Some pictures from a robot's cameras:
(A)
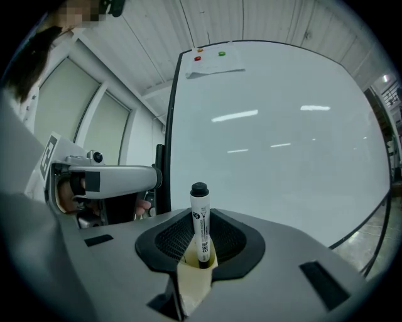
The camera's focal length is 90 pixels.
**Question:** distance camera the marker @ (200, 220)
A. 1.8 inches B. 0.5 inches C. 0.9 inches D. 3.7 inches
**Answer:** D. 3.7 inches

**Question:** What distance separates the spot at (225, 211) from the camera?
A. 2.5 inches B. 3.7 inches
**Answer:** B. 3.7 inches

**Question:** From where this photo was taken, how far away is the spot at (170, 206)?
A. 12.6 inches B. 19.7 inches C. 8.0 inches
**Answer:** C. 8.0 inches

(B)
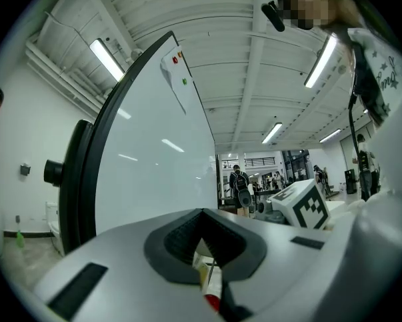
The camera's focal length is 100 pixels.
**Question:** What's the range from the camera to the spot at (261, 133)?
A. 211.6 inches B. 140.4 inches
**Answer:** B. 140.4 inches

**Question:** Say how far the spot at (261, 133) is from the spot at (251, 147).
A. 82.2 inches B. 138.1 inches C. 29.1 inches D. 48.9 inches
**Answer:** C. 29.1 inches

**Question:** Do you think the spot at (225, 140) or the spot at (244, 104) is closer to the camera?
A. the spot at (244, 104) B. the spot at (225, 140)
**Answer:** A. the spot at (244, 104)

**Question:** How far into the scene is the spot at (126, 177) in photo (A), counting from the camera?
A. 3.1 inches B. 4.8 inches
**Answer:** A. 3.1 inches

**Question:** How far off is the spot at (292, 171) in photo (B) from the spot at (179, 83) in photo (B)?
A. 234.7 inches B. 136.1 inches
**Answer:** A. 234.7 inches

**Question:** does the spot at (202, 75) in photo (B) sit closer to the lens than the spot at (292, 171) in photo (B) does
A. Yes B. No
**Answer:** A. Yes

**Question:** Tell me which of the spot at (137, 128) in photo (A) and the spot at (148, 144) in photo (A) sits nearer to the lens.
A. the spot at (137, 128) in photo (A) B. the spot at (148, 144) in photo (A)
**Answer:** A. the spot at (137, 128) in photo (A)

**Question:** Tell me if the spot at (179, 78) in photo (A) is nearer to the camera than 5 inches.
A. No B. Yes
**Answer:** A. No

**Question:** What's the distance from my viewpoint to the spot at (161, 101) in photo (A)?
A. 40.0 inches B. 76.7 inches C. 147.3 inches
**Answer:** B. 76.7 inches

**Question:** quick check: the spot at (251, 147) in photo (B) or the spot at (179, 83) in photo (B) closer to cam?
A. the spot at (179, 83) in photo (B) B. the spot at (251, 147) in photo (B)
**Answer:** A. the spot at (179, 83) in photo (B)

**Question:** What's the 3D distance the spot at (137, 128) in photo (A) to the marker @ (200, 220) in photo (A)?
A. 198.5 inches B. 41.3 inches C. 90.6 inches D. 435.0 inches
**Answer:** C. 90.6 inches

